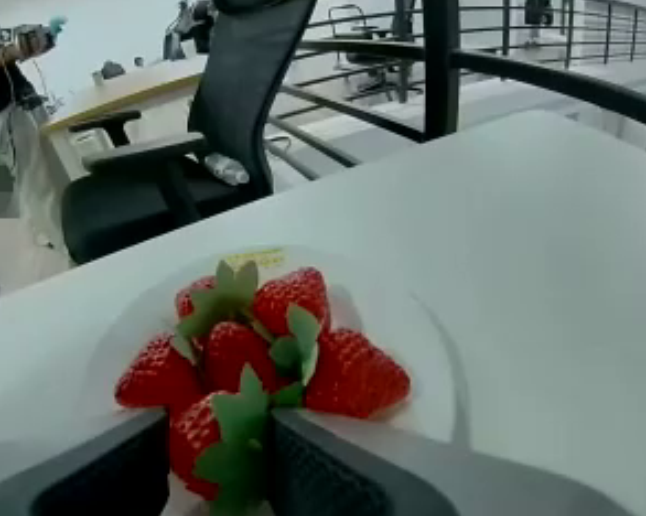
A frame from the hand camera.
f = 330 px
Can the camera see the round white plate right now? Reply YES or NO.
YES
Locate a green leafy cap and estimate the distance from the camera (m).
(217, 453), 0.092m
